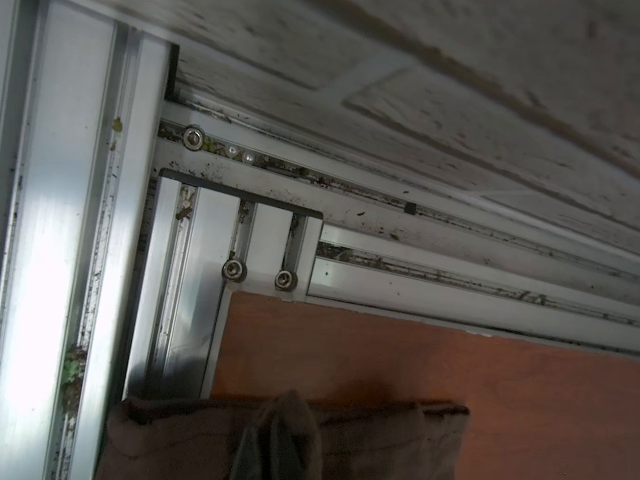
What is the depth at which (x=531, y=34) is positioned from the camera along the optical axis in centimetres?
7.3

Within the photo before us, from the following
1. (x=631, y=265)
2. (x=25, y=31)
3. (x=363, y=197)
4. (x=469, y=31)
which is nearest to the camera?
(x=469, y=31)

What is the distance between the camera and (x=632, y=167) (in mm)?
134

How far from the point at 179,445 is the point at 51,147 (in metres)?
0.124

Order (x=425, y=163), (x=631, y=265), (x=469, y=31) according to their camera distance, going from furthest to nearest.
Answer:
(x=631, y=265), (x=425, y=163), (x=469, y=31)

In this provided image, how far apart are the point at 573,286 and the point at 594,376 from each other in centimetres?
6.9

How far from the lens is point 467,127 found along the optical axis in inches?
4.95

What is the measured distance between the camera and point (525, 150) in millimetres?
136

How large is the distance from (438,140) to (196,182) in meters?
0.110

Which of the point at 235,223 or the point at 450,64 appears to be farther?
the point at 235,223

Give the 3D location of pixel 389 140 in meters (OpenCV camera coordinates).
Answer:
(0.031, -0.043, 0.160)

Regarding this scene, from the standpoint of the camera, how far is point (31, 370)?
10.5 cm

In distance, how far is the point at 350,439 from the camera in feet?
0.553

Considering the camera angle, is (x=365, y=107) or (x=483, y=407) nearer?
(x=365, y=107)

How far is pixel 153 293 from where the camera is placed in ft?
0.460

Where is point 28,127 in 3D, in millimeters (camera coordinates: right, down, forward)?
(-104, -38, 98)

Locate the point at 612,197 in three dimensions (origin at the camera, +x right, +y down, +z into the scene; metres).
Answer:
(0.134, -0.018, 0.177)

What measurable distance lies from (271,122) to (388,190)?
94 mm

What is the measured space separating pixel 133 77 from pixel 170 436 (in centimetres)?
13.8

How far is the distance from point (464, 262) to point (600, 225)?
0.271 feet

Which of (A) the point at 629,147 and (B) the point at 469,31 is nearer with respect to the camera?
(B) the point at 469,31

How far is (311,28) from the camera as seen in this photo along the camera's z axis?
8.5 cm

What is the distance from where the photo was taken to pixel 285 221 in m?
0.170
